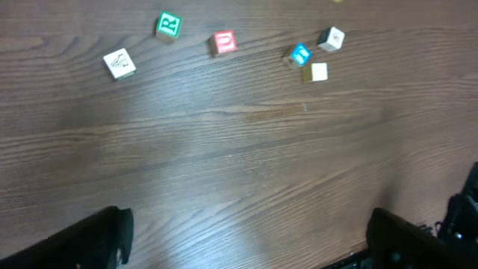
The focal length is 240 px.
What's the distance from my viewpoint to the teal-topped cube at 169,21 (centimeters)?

33.5 centimetres

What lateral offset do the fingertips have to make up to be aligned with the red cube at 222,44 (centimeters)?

2.5 centimetres left

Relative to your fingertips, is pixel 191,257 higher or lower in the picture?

lower

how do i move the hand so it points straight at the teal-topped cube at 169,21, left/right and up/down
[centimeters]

9.6 centimetres left, 6.6 centimetres up

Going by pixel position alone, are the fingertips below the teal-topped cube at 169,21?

yes

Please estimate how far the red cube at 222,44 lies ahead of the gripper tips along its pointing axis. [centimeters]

31.7 centimetres

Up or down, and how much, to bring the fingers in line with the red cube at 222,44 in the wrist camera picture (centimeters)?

3.4 centimetres up

